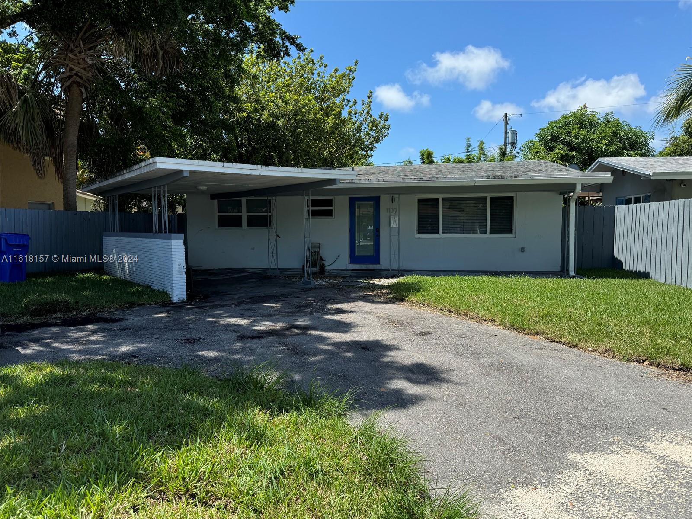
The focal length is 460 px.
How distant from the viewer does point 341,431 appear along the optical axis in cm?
316

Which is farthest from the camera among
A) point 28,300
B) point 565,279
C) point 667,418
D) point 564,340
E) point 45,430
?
point 565,279

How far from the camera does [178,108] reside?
1351 cm

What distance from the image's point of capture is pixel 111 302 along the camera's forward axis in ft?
27.0

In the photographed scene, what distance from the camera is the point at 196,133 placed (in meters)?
14.8

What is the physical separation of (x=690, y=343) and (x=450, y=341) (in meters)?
2.66

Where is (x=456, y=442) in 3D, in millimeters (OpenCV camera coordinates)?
(790, 1304, 3256)

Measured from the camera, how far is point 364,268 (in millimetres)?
13375

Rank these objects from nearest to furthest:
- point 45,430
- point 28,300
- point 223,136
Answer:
point 45,430, point 28,300, point 223,136

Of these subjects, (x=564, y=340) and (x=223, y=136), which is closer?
(x=564, y=340)

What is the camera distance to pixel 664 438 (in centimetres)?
332

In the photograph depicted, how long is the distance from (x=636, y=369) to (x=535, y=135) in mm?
28112

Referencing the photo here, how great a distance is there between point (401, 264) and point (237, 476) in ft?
35.4

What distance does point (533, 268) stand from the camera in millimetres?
12445

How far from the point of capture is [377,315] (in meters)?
7.55

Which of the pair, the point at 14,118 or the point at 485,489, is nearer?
the point at 485,489

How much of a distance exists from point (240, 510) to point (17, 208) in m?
14.8

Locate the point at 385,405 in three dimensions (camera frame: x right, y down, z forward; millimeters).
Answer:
(335, 1239, 3873)

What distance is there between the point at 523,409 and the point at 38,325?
6.67 metres

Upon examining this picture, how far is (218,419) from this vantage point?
319cm

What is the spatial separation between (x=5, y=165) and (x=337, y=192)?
11280mm

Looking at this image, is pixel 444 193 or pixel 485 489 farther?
pixel 444 193

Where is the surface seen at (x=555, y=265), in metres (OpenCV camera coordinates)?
(5.65, 0.17, 12.34)
